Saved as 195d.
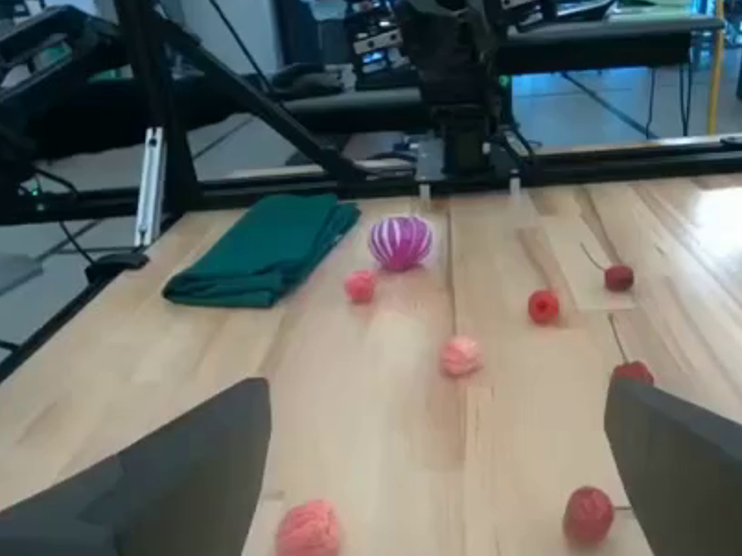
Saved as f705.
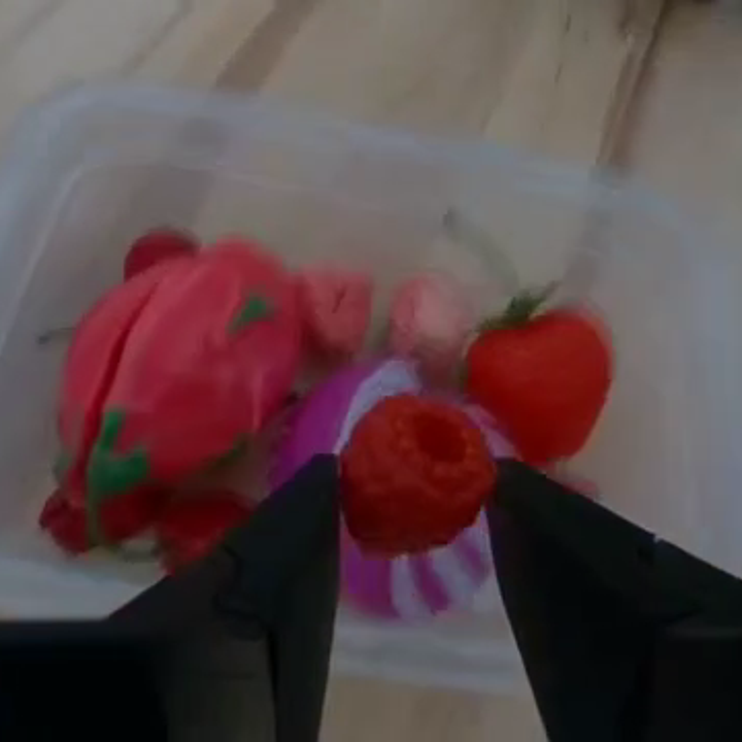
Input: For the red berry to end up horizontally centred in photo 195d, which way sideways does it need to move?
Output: left
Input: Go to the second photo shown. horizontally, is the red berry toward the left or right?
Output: left
